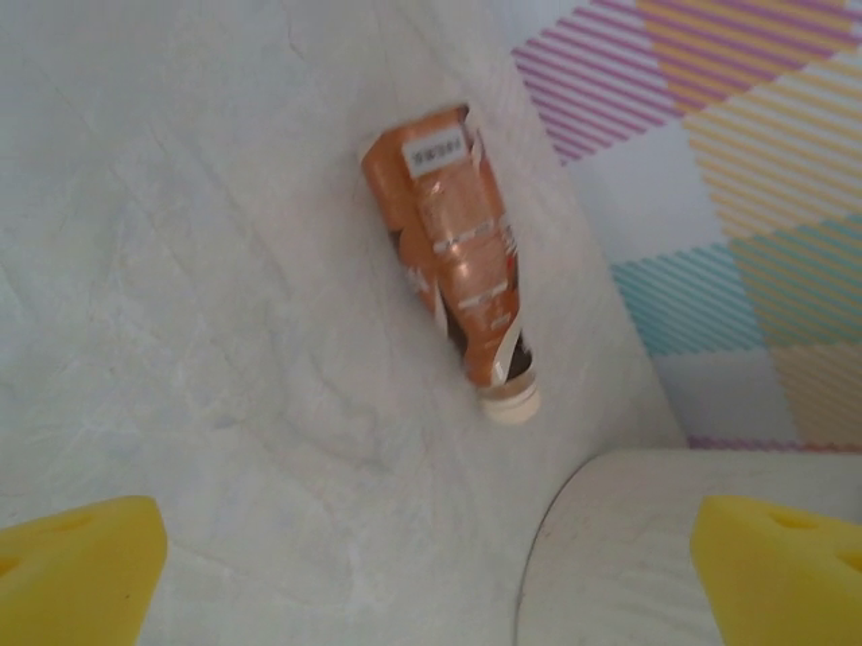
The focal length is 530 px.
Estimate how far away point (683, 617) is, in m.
0.23
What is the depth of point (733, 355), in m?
0.39
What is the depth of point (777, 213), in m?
0.32
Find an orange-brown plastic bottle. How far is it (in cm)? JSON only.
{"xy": [458, 249], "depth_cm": 23.5}
